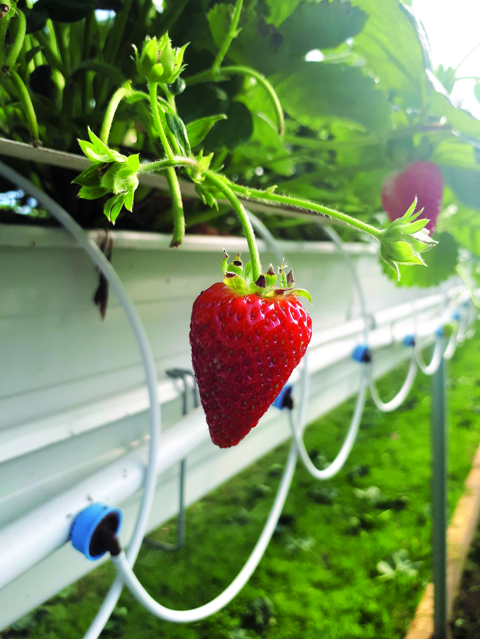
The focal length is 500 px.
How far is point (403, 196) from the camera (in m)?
0.281
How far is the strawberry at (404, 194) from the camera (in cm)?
30.0
